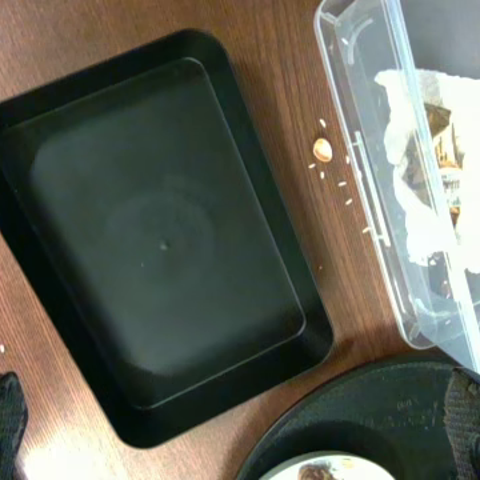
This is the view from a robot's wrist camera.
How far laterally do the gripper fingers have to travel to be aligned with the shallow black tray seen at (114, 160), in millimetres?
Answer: 95 to the left
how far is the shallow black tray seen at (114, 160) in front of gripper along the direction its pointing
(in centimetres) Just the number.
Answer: 25.1
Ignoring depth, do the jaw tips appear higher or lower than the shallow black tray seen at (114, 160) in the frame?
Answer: lower
